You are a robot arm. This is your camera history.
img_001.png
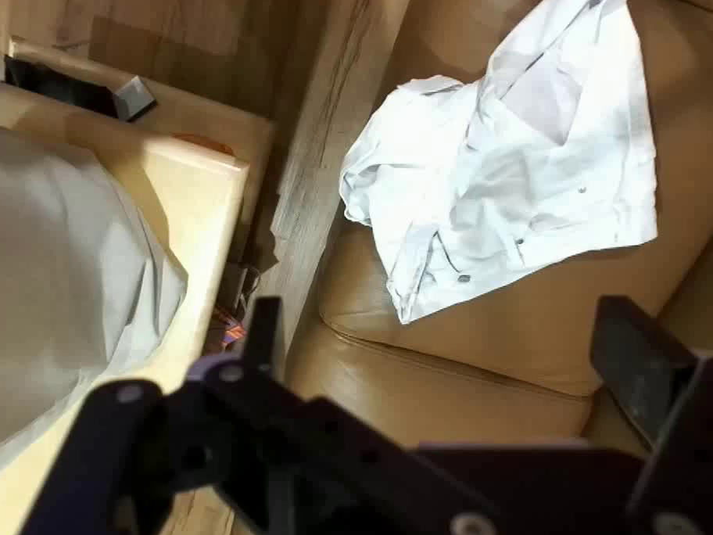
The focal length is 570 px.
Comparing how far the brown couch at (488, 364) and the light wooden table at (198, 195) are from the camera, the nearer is the light wooden table.
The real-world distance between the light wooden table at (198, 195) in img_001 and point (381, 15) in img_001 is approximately 0.585 metres.
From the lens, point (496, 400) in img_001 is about 0.966 metres away.
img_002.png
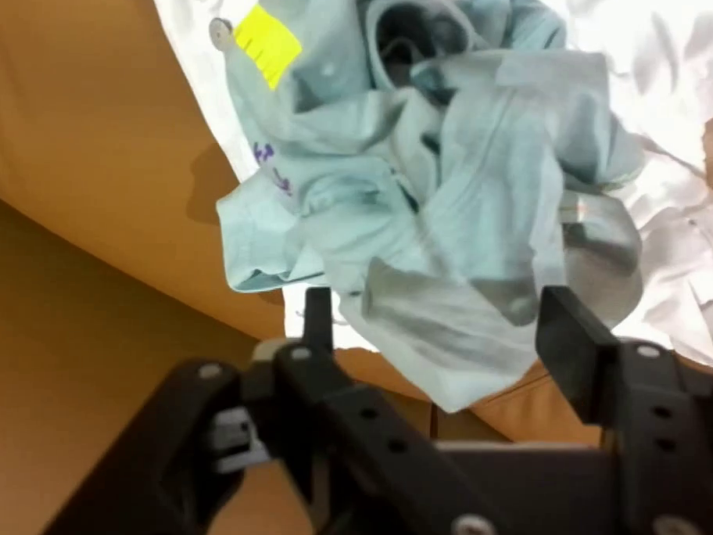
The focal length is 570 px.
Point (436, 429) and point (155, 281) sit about 0.373 metres from each other.
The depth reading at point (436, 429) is 0.698 metres.
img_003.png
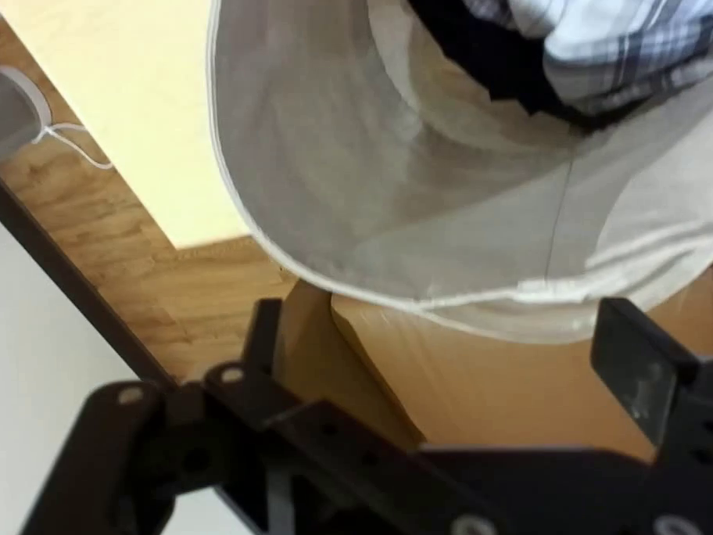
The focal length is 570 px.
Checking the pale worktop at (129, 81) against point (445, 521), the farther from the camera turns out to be the pale worktop at (129, 81).
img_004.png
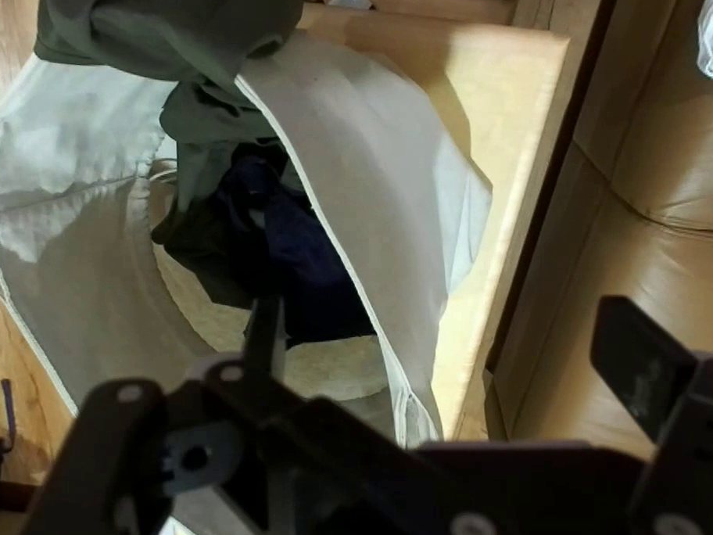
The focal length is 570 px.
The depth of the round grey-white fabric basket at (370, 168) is 0.454 metres.
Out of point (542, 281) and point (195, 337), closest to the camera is point (195, 337).
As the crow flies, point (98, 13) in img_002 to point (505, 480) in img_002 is 0.361 metres.
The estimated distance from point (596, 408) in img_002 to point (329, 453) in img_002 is 0.071 metres.
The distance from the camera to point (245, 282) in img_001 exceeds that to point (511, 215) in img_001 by 0.477 metres.
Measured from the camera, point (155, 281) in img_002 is 0.561 metres away.
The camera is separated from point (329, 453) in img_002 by 0.099 metres.
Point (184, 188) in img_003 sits 0.919 metres from the camera.
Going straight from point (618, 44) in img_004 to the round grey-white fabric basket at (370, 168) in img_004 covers 0.675 metres.
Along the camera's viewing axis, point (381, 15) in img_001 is 1.134 metres out.
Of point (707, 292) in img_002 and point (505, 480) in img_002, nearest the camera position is point (505, 480) in img_002.
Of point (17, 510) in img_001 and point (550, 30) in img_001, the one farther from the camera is point (17, 510) in img_001.
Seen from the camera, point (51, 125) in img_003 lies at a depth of 1.555 metres.
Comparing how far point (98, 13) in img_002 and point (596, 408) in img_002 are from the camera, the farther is point (98, 13) in img_002.
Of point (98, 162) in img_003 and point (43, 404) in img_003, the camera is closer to point (98, 162) in img_003.
